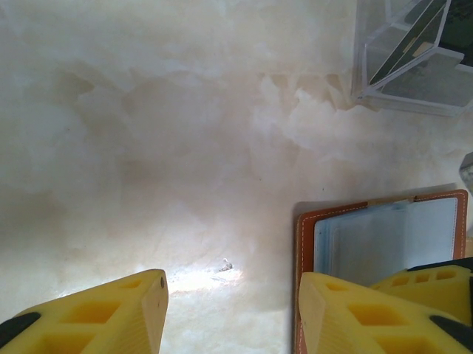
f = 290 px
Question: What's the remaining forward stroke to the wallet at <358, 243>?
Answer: About 7.2 centimetres.

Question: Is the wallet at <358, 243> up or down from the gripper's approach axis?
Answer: It's down.

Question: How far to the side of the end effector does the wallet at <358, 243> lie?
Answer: My estimate is 7.6 centimetres right.

